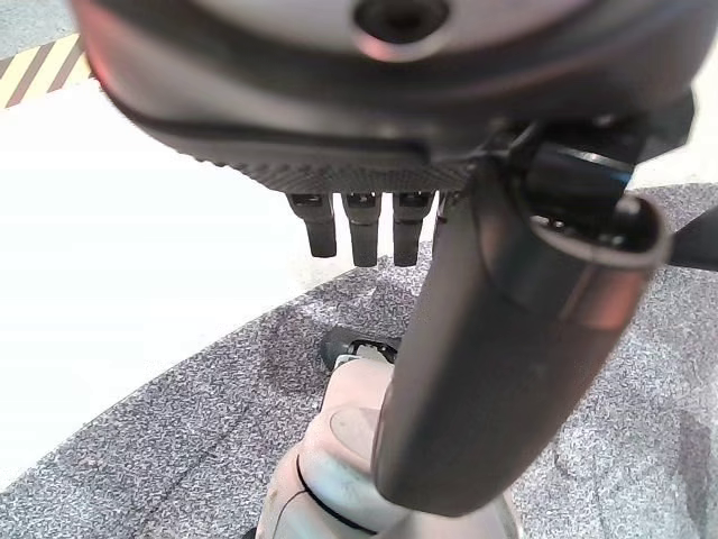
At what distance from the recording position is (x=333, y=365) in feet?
1.51

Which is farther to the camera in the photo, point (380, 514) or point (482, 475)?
point (380, 514)

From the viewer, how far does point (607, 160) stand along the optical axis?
5.0 cm

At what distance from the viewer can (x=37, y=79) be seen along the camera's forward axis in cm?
49.7

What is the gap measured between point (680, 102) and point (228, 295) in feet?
1.63

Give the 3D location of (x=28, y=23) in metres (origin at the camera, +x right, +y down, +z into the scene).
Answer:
(-0.535, -0.399, 0.498)

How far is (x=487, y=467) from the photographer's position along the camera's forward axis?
8.3cm

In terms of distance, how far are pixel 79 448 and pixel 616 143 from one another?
0.60m

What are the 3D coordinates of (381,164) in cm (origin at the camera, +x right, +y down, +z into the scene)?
(0.1, -2.3, 6.5)

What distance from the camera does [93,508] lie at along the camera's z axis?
42.1cm

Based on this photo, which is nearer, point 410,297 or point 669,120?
point 669,120

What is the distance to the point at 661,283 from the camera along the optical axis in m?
0.56

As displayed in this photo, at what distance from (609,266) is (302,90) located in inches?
2.09

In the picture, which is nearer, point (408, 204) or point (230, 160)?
point (230, 160)

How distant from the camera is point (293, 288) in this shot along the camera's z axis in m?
0.49

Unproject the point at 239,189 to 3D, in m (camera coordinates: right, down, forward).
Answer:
(-0.200, -0.136, 0.496)

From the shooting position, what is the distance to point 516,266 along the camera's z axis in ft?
0.18

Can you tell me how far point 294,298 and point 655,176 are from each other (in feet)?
2.05

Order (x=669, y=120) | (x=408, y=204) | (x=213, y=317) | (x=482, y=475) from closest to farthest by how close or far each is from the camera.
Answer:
(x=669, y=120), (x=482, y=475), (x=408, y=204), (x=213, y=317)

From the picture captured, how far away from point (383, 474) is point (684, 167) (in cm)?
75.3

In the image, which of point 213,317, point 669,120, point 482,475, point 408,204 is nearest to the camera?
point 669,120

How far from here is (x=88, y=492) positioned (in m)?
0.42

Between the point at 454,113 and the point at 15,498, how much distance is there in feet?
2.16
